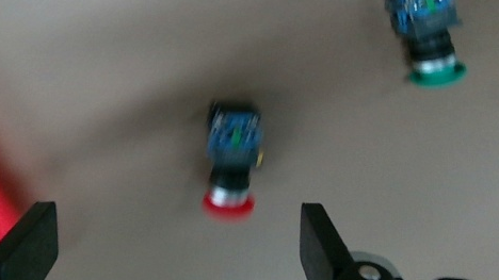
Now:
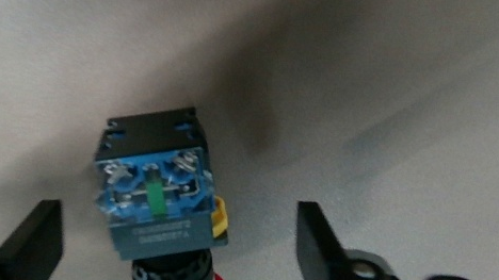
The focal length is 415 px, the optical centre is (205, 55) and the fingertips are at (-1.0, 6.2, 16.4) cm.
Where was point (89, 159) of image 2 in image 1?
[199, 107]
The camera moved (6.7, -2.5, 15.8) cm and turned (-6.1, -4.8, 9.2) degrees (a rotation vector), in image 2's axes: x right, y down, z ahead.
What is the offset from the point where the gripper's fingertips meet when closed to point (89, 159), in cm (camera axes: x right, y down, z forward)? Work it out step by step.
Match in image 1: (199, 107)
Lens distortion: small
Corrected for the turn = (199, 107) rotated by (6.1, 4.8, -9.2) degrees = (238, 60)
Shift in x = 238 - 89 = 149 px
Pixels from centre = 238 - 205 = 33 px
Depth = (focal length · move right - pixels from centre · move ahead) / shift = (415 · 6.7 - 33 · 15.8) / 149 = (2780.5 - 521.4) / 149 = 2259.1 / 149 = 15.2 cm
Right of the camera = (x - centre x) · depth / focal length = (89 - 205) · 15.2 / 415 = -4.2 cm
Down from the camera = (y - centre y) · depth / focal length = (159 - 55) · 15.2 / 415 = 3.8 cm
Offset = (right, down, depth) - fingertips = (-4.2, 3.8, 15.2) - (-1.0, 6.2, 16.4) = (-3.2, -2.4, -1.2) cm
Would closing now pinch that exact spot? no
